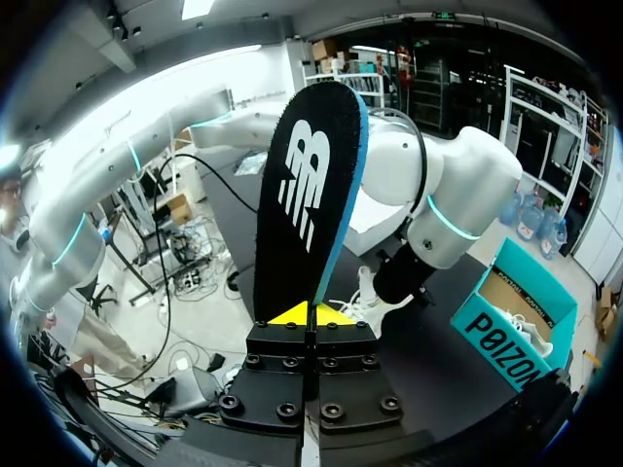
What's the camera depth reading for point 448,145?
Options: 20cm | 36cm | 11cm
20cm

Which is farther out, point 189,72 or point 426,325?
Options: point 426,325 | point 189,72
point 189,72

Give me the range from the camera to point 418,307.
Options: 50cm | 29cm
50cm

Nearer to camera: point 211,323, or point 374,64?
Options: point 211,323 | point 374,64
point 211,323

